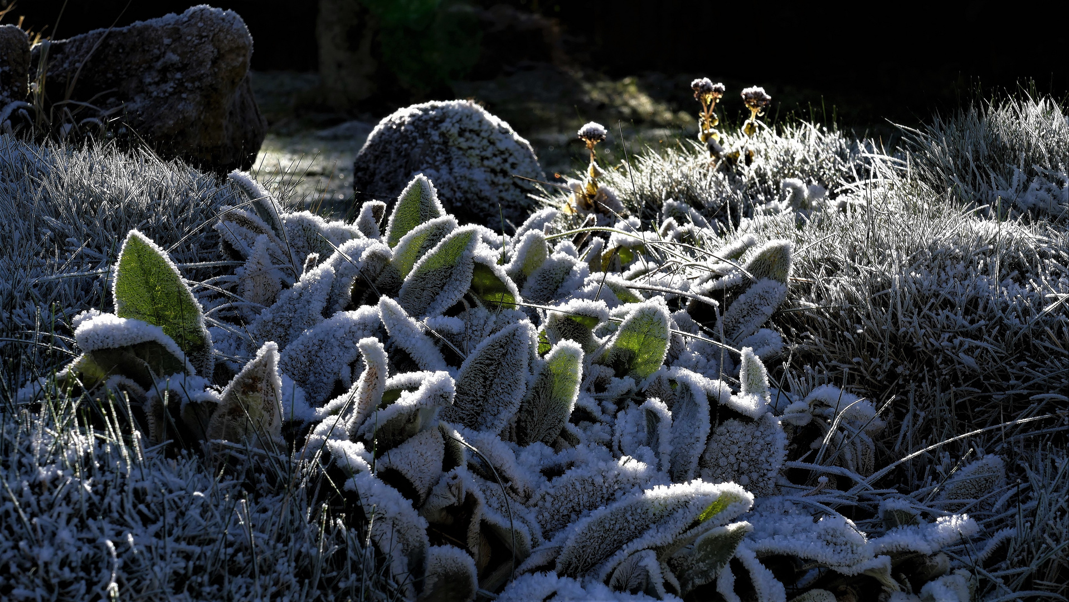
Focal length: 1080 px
Along the camera's viewing axis, the large rock seen at column 169, row 83 is 4.3 feet out.
The longest visible dimension of the large rock seen at column 169, row 83 is 1.0 feet.
